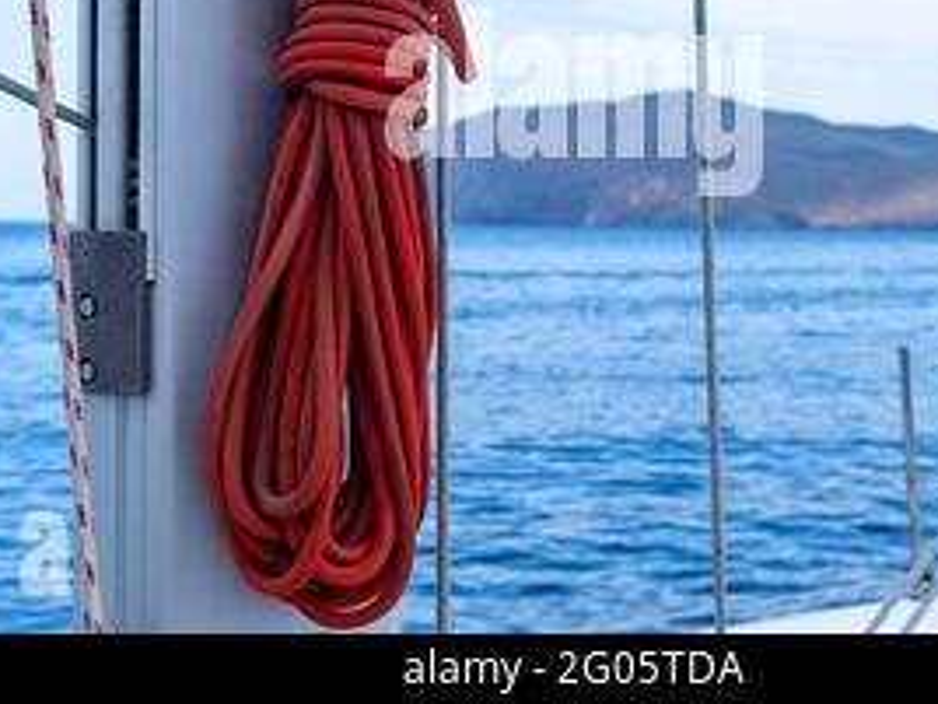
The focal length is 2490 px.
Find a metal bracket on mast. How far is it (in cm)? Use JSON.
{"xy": [113, 313], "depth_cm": 145.2}
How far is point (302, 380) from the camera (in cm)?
140.9
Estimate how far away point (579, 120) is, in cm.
155.1
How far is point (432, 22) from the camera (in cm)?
144.3
